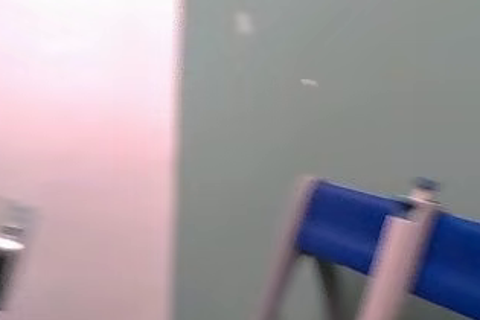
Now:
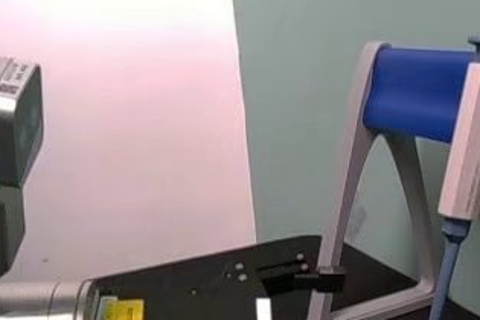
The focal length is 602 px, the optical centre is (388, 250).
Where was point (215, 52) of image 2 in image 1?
[155, 149]
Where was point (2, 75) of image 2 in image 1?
[4, 218]
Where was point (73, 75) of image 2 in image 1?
[10, 156]
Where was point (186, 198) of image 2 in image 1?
[105, 285]
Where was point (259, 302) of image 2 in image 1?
out of view
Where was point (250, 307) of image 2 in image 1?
out of view
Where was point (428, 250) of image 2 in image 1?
out of view
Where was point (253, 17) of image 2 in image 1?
[197, 123]
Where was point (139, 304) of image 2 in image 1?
out of view
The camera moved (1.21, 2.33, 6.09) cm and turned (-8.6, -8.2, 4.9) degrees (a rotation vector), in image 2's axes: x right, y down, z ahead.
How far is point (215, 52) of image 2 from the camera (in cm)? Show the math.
In image 1: (155, 149)
Lens distortion: small
Corrected for the turn = (155, 149) rotated by (8.6, 8.2, -4.9) degrees = (232, 77)
Disparity in y = 77 − 52 = 25 px
Pixels from centre = 77 − 250 = -173 px
Depth = (focal length × move down − pixels from centre × move ahead) / disparity = (602 × 2.33 − (-173) × 6.09) / 25 = (1402.66 − (-1053.57)) / 25 = 2456.23 / 25 = 98.2 cm
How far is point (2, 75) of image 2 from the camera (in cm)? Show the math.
In image 1: (4, 218)
Lens distortion: too large to triangulate
Depth ≈ 23.2 cm
